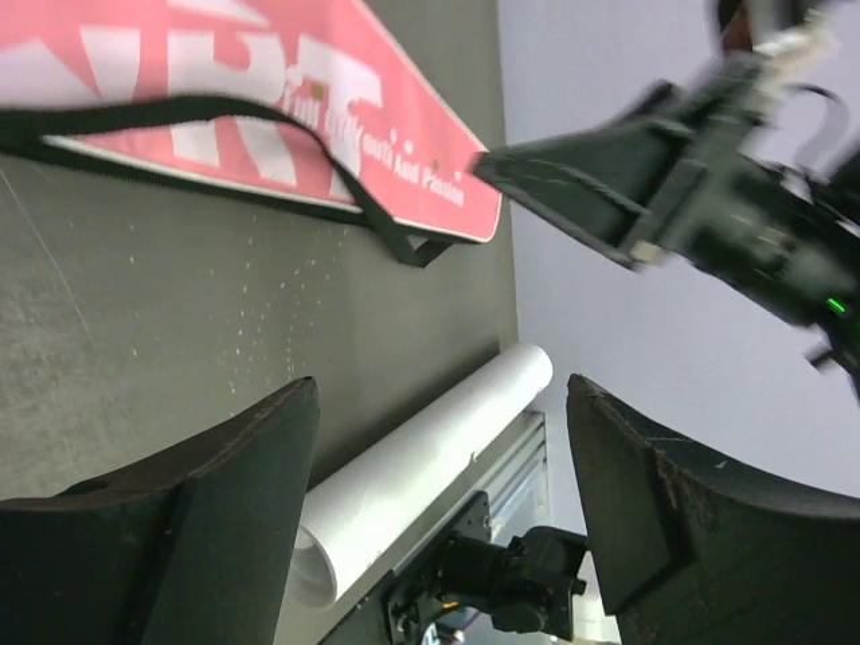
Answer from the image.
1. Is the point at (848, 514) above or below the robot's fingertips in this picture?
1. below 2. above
1.
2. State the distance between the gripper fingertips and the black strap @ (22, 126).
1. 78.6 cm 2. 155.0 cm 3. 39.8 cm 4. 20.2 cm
4.
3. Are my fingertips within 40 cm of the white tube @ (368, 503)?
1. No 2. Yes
2.
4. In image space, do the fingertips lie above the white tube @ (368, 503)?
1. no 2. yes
2.
